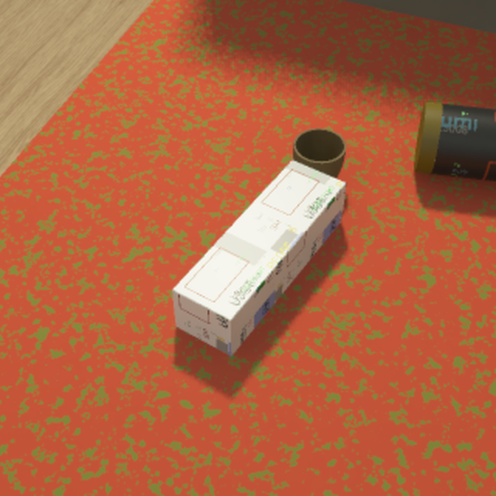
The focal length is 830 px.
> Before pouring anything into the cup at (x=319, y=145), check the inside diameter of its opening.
1.7 in
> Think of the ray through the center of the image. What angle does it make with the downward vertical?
43 degrees
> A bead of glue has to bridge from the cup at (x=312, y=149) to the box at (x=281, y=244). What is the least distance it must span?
0.4 in
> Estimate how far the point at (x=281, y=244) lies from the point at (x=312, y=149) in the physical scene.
6.1 in
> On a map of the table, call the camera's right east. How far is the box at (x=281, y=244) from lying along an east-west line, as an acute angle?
57 degrees
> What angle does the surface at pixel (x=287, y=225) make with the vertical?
90 degrees
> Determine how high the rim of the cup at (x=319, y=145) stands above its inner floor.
1.4 in
